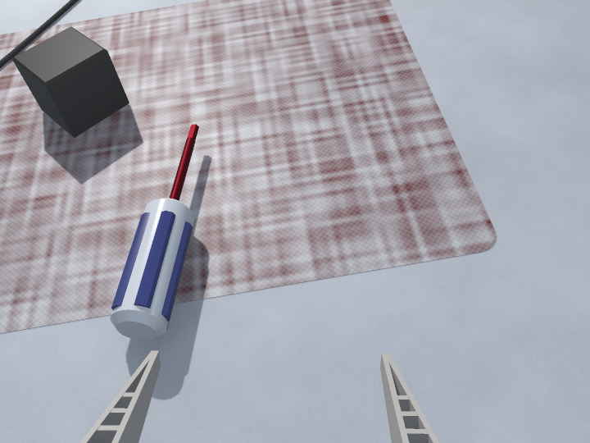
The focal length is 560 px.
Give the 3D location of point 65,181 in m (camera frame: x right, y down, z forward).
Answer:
(-0.115, -0.020, 0.279)

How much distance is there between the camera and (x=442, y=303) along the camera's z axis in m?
0.216

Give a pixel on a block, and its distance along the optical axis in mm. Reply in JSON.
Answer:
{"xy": [72, 80], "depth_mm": 280}

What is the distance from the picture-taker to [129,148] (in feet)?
0.949

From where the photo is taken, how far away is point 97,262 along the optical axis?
0.804ft

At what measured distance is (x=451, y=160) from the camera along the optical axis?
261 mm

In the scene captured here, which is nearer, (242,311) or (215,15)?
(242,311)

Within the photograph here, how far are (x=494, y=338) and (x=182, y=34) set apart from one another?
25.9 centimetres

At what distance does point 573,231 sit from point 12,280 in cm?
23.8

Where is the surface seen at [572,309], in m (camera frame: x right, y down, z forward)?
(0.103, 0.033, 0.209)

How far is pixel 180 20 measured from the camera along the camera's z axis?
36.1cm

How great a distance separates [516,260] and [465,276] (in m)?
0.022

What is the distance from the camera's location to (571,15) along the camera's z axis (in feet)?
1.057

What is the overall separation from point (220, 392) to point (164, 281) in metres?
0.046

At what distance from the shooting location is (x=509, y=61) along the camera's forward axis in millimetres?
302

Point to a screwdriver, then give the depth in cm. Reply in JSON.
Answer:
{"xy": [156, 261], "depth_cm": 21.5}

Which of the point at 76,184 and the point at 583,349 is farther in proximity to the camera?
the point at 76,184

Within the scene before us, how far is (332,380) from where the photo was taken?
0.660 feet

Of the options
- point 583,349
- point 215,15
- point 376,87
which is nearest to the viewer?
point 583,349
